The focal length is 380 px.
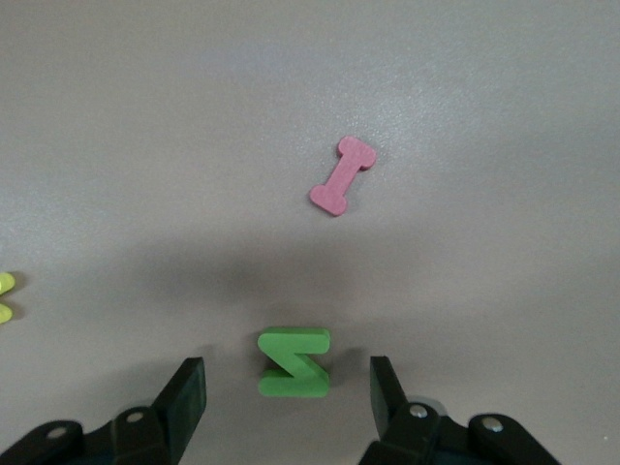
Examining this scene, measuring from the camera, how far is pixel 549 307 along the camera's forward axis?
0.549 feet

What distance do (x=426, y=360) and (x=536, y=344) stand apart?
0.050 m

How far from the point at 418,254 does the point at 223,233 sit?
8.8 cm

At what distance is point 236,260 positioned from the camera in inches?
6.64

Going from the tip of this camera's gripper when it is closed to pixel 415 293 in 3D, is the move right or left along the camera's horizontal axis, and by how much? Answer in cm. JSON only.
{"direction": "right", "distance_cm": 5.7}

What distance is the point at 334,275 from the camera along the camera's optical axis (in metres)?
0.168

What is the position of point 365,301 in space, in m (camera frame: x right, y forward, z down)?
(0.024, 0.169, 0.030)

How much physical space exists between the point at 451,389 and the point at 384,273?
64 millimetres

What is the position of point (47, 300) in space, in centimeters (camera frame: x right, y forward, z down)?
(-12.3, 17.2, 3.1)

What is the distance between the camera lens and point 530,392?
0.563ft

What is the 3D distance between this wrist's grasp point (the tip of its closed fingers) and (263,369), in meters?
0.015

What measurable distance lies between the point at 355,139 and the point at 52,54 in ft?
0.446

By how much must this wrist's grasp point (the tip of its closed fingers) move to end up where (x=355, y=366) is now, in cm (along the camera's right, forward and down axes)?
(3.1, 0.9, 0.1)

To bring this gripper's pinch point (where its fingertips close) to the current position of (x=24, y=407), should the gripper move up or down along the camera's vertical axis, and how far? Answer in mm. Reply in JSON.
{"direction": "down", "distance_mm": 23}

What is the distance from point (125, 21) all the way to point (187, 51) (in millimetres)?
29

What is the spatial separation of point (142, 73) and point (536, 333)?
0.210 meters

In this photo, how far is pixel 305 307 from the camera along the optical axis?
17.0 cm

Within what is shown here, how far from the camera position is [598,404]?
0.563 ft

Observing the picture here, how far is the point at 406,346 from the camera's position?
0.171 m

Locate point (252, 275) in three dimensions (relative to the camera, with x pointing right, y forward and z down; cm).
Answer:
(-2.7, 16.9, 1.9)

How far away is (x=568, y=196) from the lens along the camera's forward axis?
162 mm

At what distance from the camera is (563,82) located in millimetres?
158
